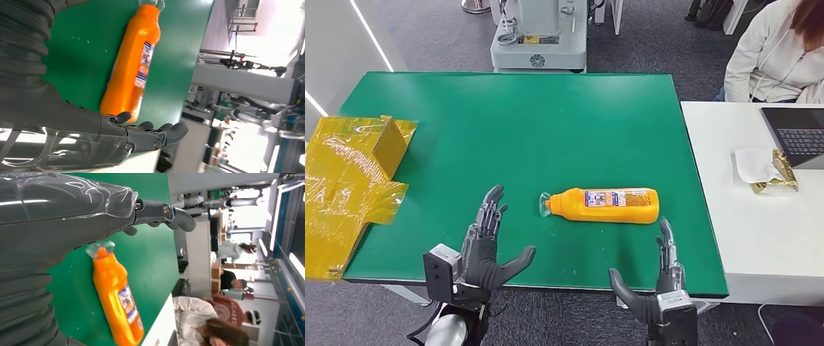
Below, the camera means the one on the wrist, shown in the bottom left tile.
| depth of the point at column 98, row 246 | 35.6 cm |
